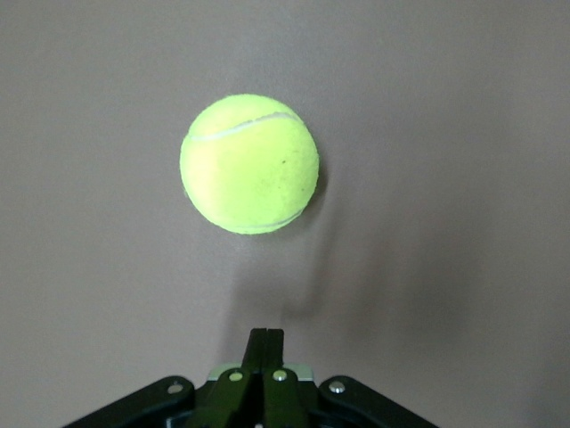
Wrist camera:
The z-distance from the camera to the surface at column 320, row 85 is 20.0 cm.
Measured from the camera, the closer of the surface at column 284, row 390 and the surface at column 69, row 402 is the surface at column 284, row 390.
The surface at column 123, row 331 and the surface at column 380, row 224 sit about 17.2 cm from each other.
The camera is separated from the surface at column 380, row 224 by 20.1 cm.
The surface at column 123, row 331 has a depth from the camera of 21.5 cm.
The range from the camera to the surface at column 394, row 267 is 20.2 cm.
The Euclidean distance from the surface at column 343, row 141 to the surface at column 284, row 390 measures 13.9 cm.
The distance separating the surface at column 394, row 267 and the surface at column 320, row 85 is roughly 11.5 cm.
